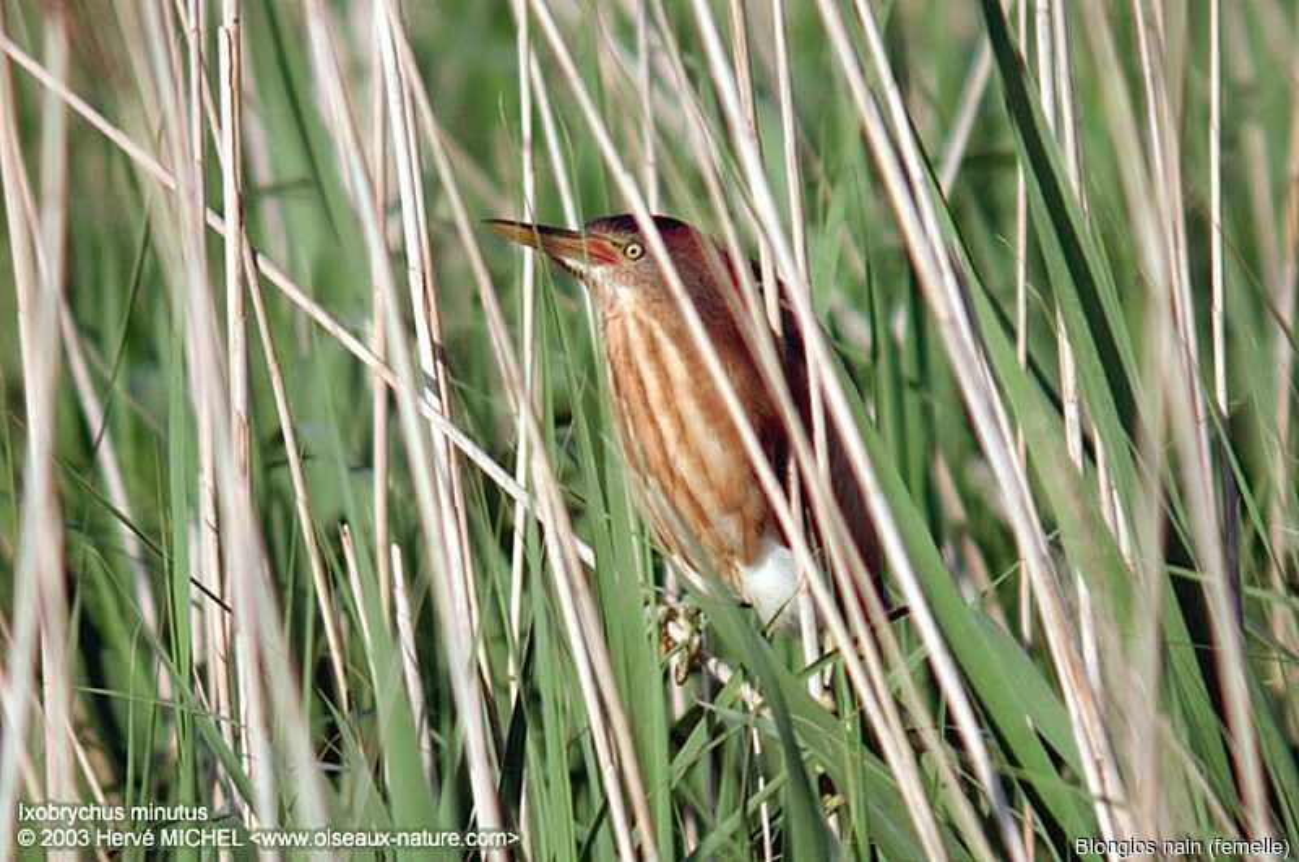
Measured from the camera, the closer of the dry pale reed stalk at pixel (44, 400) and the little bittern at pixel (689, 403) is the dry pale reed stalk.
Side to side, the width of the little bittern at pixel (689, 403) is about 0.1 meters.
